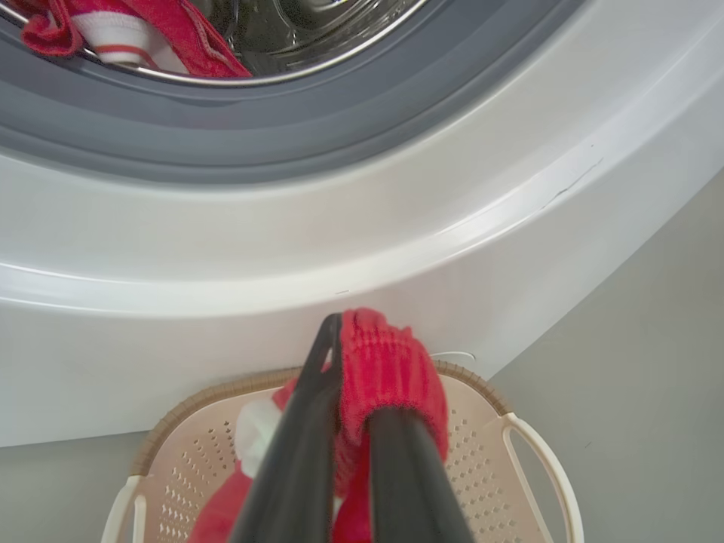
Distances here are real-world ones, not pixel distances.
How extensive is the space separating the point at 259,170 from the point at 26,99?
0.096m

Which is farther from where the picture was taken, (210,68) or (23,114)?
(210,68)

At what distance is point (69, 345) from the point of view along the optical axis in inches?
9.06

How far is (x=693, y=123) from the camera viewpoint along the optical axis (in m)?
0.198

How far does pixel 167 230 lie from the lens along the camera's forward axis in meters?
0.200

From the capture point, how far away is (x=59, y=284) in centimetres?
19.6

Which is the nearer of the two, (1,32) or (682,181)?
(1,32)

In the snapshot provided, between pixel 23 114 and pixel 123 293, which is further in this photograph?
pixel 123 293

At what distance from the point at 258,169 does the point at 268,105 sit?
0.100ft

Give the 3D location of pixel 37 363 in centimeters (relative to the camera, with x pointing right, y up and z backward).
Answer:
(-22.7, -6.5, -23.9)

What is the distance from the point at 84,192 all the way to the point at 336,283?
0.144m

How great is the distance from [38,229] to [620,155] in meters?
0.312

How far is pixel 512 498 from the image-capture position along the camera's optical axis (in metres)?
0.282

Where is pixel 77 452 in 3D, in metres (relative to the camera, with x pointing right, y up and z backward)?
(-0.290, -0.184, -0.345)

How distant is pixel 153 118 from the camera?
0.525 ft

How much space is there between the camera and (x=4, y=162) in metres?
0.150

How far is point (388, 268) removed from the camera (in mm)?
242

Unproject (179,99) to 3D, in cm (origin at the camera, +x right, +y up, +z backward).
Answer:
(-8.7, 8.2, -17.4)

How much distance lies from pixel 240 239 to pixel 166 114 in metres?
0.076

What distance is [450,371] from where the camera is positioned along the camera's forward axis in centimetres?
32.8

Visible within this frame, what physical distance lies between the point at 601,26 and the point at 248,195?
0.183 metres
